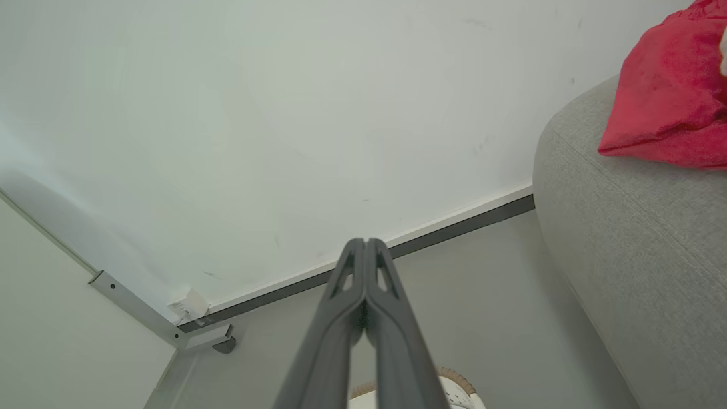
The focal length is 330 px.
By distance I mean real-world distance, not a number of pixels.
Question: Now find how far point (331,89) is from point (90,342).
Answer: Around 810 mm, point to point.

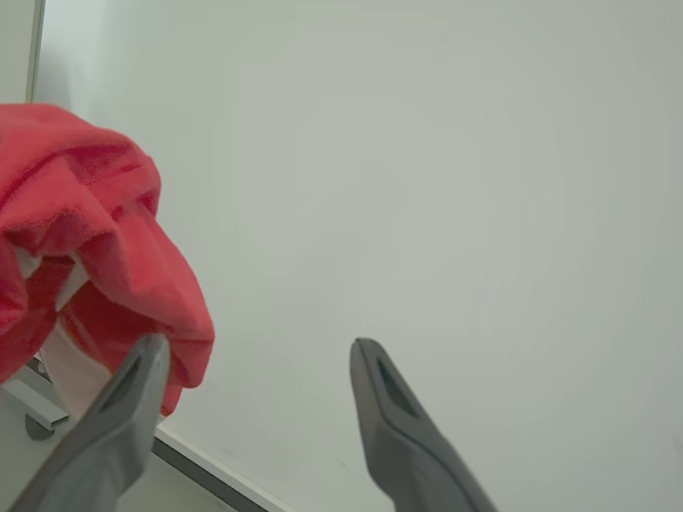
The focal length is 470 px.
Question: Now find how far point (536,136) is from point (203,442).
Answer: Around 735 mm, point to point.

